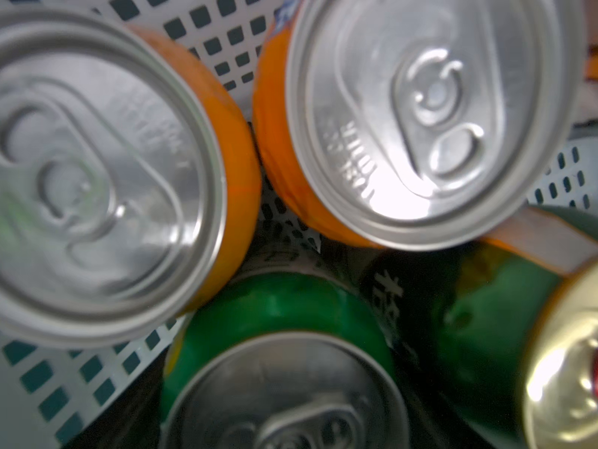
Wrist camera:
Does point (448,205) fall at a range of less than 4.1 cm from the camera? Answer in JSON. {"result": false}
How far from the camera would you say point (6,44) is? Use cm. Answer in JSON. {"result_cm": 3.8}
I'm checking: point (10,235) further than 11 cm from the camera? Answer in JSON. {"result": false}
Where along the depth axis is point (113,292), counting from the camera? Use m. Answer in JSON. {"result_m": 0.048}
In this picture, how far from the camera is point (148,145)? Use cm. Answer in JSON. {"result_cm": 4.6}
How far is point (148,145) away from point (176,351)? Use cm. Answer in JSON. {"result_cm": 4.8}
